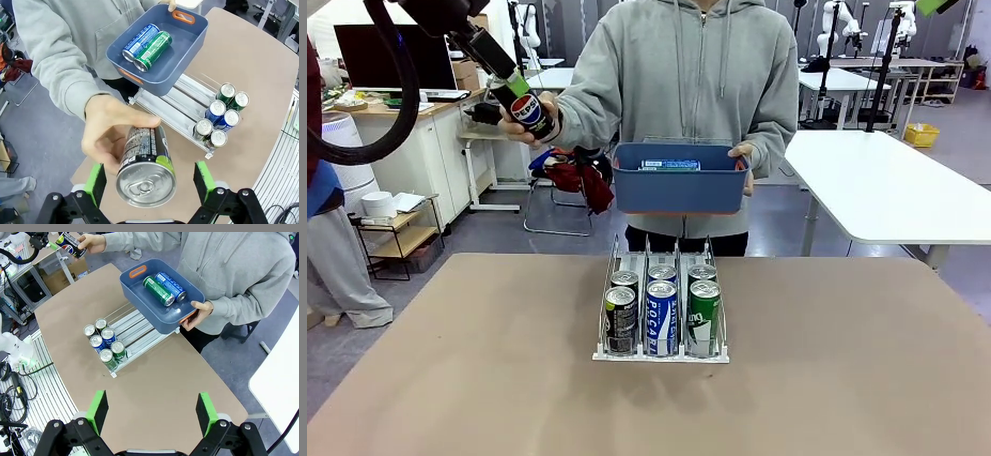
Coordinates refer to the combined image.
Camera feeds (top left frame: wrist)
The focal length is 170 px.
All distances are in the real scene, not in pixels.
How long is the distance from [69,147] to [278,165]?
5.825ft

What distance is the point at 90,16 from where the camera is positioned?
428mm

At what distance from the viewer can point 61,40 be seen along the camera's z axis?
1.202 feet

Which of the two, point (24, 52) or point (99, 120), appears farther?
point (24, 52)

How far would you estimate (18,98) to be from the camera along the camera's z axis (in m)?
1.928

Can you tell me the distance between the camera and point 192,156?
0.585m

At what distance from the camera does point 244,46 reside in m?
0.697

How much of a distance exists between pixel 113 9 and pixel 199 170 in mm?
524

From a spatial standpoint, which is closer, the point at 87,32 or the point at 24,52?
the point at 87,32

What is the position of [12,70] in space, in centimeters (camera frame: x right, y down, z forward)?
(-168.4, -52.4, 152.1)

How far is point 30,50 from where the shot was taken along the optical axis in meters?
0.341

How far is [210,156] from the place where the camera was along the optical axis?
56.3cm

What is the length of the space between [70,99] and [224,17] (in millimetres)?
905

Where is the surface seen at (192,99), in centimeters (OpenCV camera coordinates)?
(16.6, -5.6, 64.8)

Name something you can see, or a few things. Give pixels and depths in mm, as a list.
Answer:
- blue can (140, 41): 460 mm
- green can (153, 50): 451 mm
- black Pepsi can (147, 163): 147 mm

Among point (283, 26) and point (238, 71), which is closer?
point (238, 71)

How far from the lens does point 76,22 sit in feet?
1.375

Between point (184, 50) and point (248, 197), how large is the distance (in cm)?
47.5
